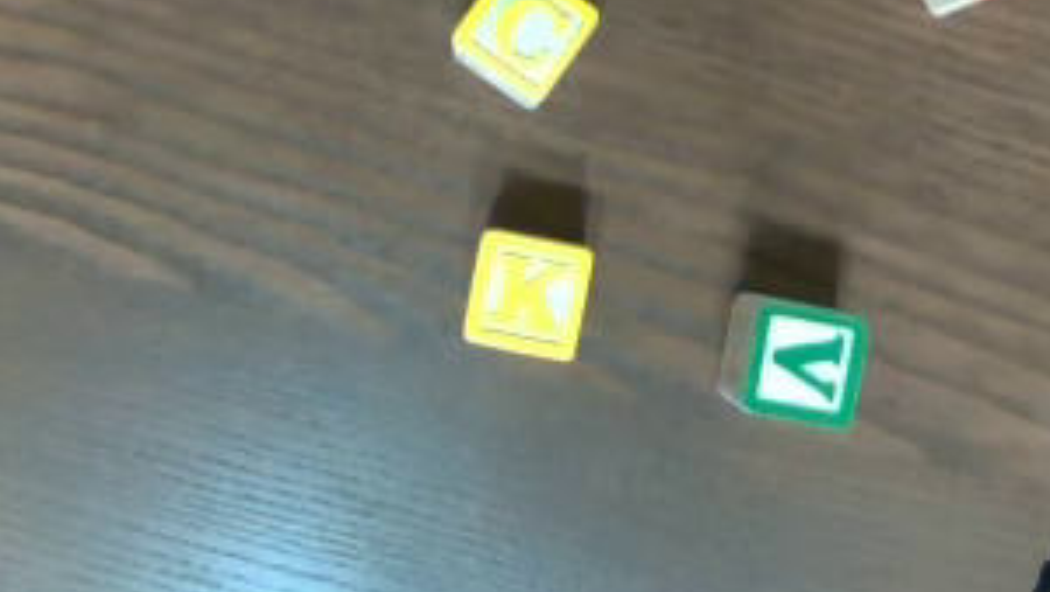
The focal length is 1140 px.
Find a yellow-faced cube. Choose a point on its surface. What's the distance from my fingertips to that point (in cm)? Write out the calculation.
Where the fingertips would meet: at (465, 586), depth ≈ 9.5 cm
Yellow-faced cube: at (533, 271), depth ≈ 30.2 cm
Ahead = object depth - fingertip depth = 30.2 - 9.5 = 20.7 cm
Right of the fingertips ≈ 1.6 cm
Down from the fingertips ≈ -1.0 cm
Straight-line distance = √(ahead² + right² + down²) = √(20.7² + 1.6² + (-1.0)²) = 20.8 cm
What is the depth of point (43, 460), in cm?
33.1
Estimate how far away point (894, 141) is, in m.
0.334
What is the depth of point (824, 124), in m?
0.334
